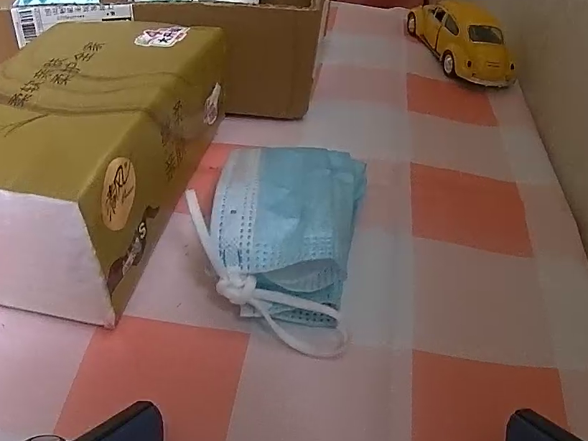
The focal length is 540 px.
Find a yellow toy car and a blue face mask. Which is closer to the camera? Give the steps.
Yellow toy car: pixel (460, 31), depth ≈ 32.6 cm
Blue face mask: pixel (276, 243), depth ≈ 16.8 cm
Compare the depths: 16.8 < 32.6
Closer to the camera: blue face mask
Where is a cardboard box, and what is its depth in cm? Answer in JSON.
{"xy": [273, 38], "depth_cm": 23.8}
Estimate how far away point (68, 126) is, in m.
0.15
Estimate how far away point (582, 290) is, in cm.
21.3
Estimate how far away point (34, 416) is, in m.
0.15
